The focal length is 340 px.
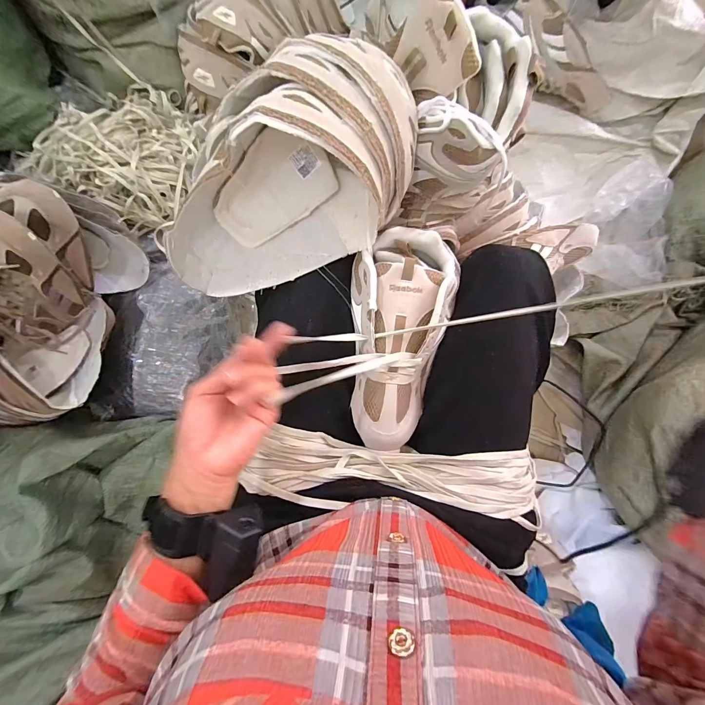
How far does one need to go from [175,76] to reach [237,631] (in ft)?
3.269

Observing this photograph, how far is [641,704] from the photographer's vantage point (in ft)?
0.763

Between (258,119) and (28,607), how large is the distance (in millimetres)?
776

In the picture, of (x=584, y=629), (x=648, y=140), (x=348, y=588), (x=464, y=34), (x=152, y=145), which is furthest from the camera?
(x=648, y=140)

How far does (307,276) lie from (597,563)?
694mm

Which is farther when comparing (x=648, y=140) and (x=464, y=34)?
(x=648, y=140)

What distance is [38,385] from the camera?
0.590 metres

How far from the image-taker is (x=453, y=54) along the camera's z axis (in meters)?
0.306

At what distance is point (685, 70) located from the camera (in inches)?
26.26

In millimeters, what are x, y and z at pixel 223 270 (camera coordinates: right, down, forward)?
(-148, -94, 389)

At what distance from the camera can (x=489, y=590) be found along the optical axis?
0.643 ft

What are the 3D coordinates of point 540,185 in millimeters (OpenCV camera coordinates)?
(427, -379, 771)

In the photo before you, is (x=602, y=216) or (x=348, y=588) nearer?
(x=348, y=588)

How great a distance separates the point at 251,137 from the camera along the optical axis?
0.316 meters

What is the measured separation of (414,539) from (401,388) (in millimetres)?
157

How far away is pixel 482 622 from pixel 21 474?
0.678m

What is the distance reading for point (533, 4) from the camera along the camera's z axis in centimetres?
63.5

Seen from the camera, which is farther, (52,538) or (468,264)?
(52,538)

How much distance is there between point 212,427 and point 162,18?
0.844m

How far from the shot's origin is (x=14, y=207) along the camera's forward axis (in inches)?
19.20

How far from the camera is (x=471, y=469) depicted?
1.193ft

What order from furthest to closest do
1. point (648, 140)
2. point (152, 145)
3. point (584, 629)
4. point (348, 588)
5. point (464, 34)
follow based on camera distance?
point (648, 140) → point (152, 145) → point (584, 629) → point (464, 34) → point (348, 588)

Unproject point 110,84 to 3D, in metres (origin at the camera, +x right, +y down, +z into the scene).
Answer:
(-0.536, -0.594, 0.752)
